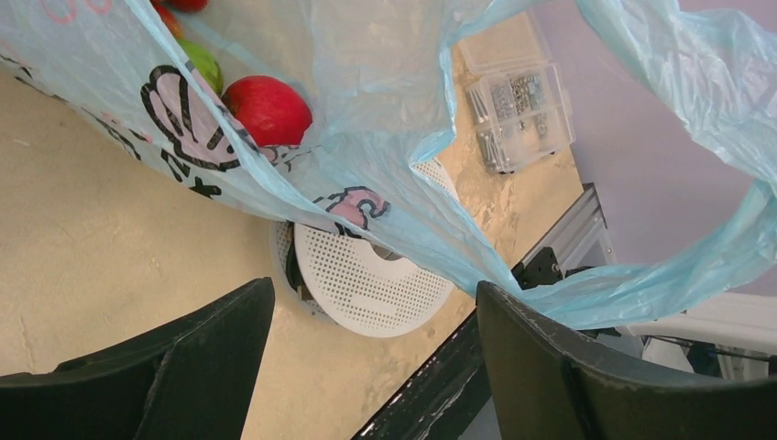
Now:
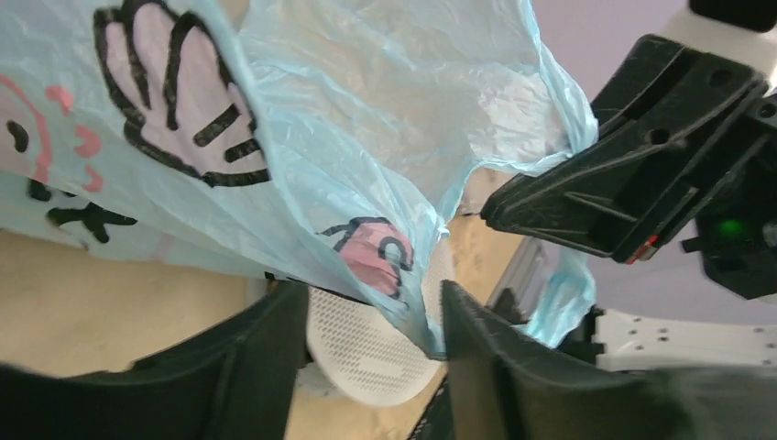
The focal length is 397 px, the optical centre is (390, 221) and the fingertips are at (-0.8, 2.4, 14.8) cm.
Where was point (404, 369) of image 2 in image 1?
[399, 309]
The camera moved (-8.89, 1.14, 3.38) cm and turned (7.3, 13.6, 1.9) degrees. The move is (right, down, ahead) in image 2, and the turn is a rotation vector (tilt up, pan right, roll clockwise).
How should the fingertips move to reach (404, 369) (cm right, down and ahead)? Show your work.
In image 1: (399, 309)
Lens distortion: small
Corrected for the turn = (399, 309) rotated by (-7.3, -13.6, -1.9) degrees = (306, 368)
Parallax in x = 306 − 404 = -98 px
Pixels from centre = 306 − 390 = -84 px
Depth = (focal length × move right − pixels from centre × move ahead) ÷ parallax = (397 × (-8.89) − (-84) × 3.38) ÷ (-98) = (-3529.33 − (-283.92)) ÷ (-98) = -3245.41 ÷ (-98) = 33.1 cm
Right of the camera = (x − centre x) × depth ÷ focal length = (404 − 390) × 33.1 ÷ 397 = 1.2 cm
Down from the camera = (y − centre y) × depth ÷ focal length = (369 − 221) × 33.1 ÷ 397 = 12.3 cm
Offset = (right, down, depth) − fingertips = (1.2, 12.3, 33.1) − (-0.8, 2.4, 14.8) = (2.0, 9.9, 18.3) cm
Between the fingers? no
